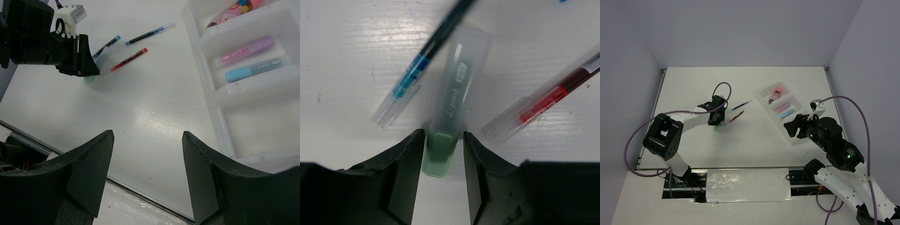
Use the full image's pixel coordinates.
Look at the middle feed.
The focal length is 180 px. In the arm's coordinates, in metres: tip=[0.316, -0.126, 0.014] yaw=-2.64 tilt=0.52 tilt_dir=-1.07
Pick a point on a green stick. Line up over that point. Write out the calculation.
Green stick: pixel (457, 94)
Where the gripper would land: (442, 134)
Error right in the picture ~ 0.011 m
Error up in the picture ~ 0.034 m
Picture right, in the arm's axes = (cos(yaw), sin(yaw)) = (cos(-2.64), sin(-2.64)) = (-0.877, -0.481)
Picture up, in the arm's axes = (-sin(yaw), cos(yaw)) = (0.481, -0.877)
Move = error right * picture right + error up * picture up = 0.011 * (-0.877, -0.481) + 0.034 * (0.481, -0.877) = (0.007, -0.035) m
Goal = tip + move = (0.316, -0.126) + (0.007, -0.035) = (0.323, -0.161) m
Distance to move = sqrt(0.007**2 + (-0.035)**2) = 0.036 m
Already lined up (within 0.02 m)? 0.036 >= 0.02, so no
